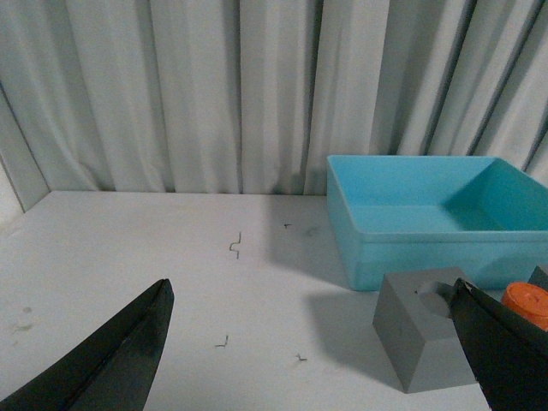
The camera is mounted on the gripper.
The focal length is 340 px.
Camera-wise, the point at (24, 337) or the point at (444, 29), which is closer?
The point at (24, 337)

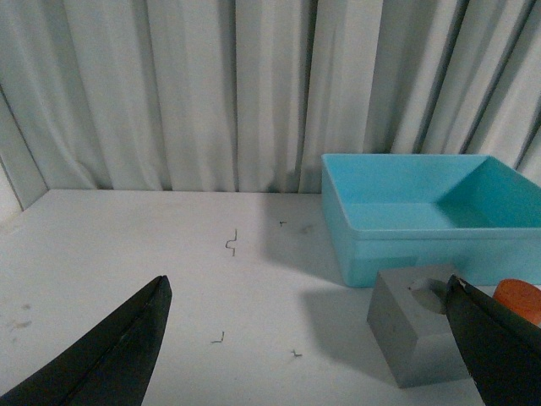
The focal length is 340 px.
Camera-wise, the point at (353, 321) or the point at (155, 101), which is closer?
The point at (353, 321)

